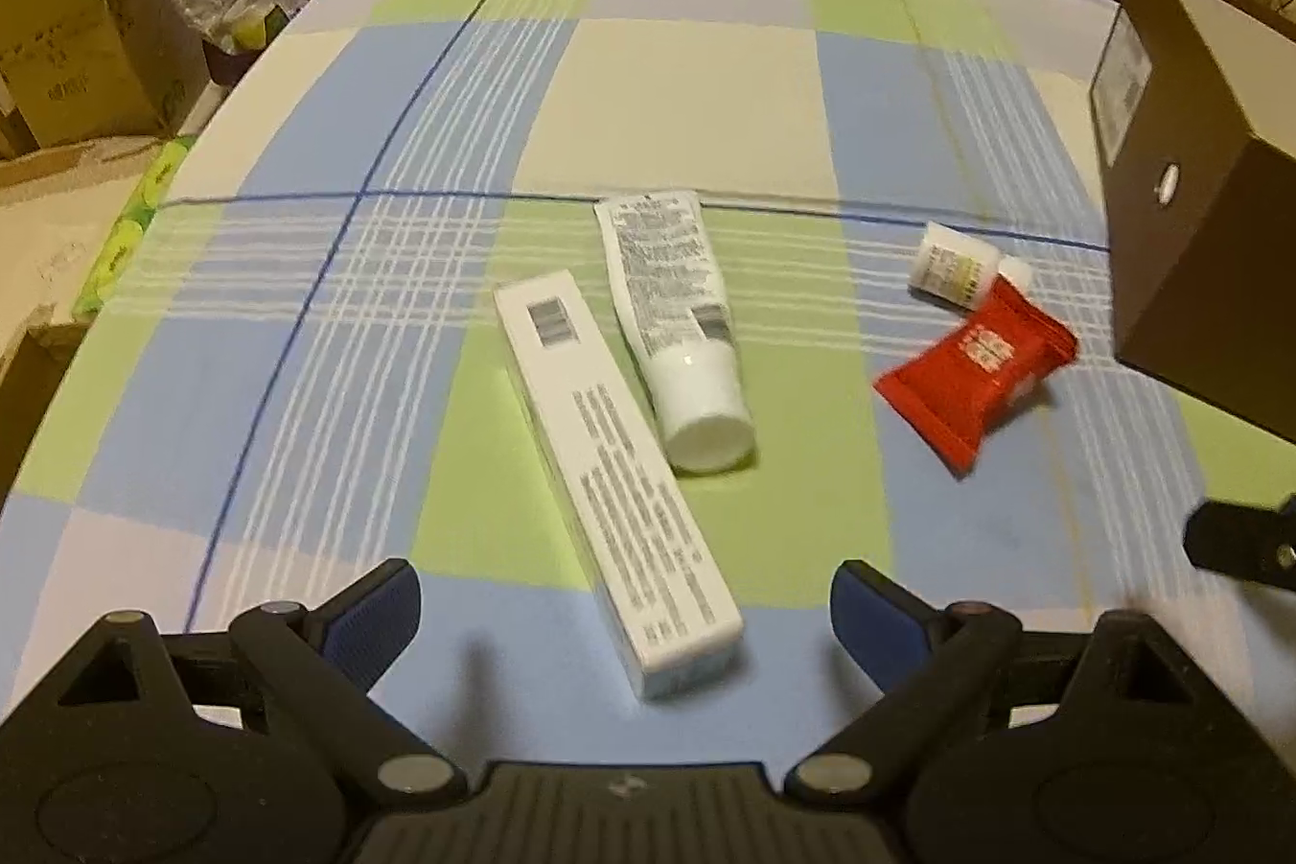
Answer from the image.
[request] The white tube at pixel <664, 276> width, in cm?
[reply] about 3.5 cm
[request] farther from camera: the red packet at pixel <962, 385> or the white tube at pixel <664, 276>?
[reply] the white tube
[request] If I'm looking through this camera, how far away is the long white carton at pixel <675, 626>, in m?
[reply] about 0.159 m
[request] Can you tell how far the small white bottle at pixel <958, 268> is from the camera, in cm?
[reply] about 25.2 cm
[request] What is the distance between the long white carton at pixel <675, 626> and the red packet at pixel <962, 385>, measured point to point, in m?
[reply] about 0.133 m
